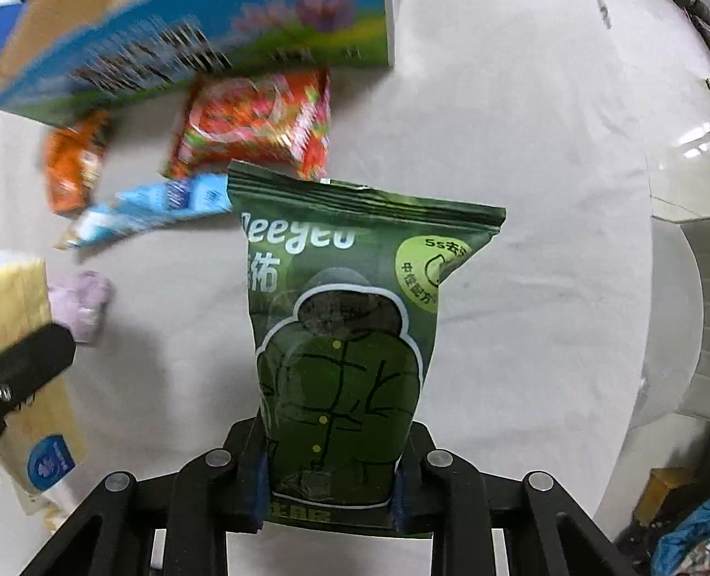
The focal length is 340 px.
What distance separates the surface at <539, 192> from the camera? 18.8 cm.
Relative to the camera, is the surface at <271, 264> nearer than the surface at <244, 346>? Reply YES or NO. YES.
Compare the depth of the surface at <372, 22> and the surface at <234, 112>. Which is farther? The surface at <234, 112>.
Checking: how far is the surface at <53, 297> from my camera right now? 21.8 cm.
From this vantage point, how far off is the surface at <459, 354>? 19.4 cm.
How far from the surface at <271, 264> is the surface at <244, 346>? 15.0 cm.
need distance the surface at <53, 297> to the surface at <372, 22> 33.2 cm.
